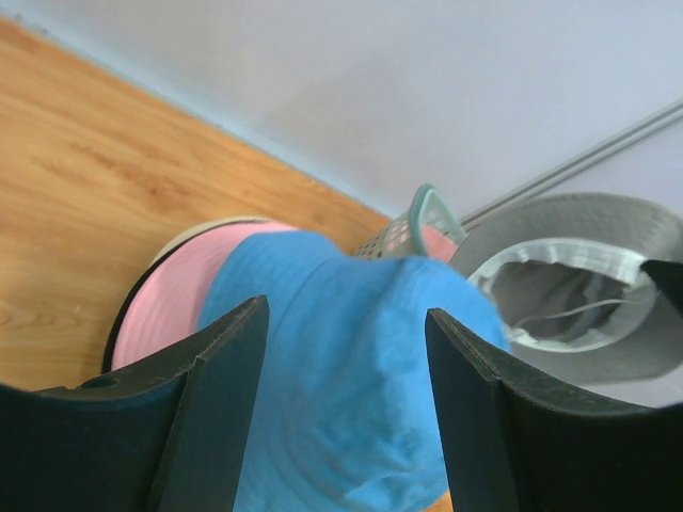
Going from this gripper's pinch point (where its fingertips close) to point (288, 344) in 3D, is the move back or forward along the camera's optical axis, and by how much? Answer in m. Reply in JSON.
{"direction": "forward", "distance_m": 0.092}

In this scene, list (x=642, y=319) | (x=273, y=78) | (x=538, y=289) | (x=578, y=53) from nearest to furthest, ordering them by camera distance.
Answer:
1. (x=642, y=319)
2. (x=538, y=289)
3. (x=273, y=78)
4. (x=578, y=53)

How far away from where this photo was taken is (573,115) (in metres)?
0.768

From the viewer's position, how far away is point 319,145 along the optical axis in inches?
28.24

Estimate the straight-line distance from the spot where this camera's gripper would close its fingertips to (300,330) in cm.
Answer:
10.1

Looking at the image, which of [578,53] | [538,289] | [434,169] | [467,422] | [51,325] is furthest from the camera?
[434,169]

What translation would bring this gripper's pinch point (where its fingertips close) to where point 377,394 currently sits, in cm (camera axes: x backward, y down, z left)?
(-5.1, 4.6, -1.5)

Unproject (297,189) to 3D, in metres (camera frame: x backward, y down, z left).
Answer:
(-0.694, -0.117, 0.084)

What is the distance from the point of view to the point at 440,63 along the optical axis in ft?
2.012

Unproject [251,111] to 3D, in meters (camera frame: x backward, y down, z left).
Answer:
(-0.626, -0.224, 0.146)

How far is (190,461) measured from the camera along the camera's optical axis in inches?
3.12

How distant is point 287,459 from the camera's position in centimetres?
22.5

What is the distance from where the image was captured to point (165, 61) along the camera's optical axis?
53.2 centimetres

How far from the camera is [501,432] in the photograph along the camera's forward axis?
0.243ft

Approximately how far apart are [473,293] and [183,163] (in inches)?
16.29

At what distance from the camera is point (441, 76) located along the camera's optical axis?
0.635 m

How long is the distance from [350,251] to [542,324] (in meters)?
0.360

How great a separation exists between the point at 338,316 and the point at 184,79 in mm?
472

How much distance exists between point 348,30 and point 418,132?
24.0 centimetres

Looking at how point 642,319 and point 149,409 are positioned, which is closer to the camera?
point 149,409

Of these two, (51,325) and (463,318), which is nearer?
(463,318)

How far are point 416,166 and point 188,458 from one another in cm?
78.9

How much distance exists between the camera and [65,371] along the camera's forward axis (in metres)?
0.331

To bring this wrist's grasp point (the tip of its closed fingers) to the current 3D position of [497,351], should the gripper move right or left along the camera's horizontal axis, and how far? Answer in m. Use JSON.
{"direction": "right", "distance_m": 0.037}

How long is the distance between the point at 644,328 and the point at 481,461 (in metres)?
0.410

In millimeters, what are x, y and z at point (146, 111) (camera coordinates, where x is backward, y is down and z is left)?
(-519, -186, 253)

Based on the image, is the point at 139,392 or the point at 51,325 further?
the point at 51,325
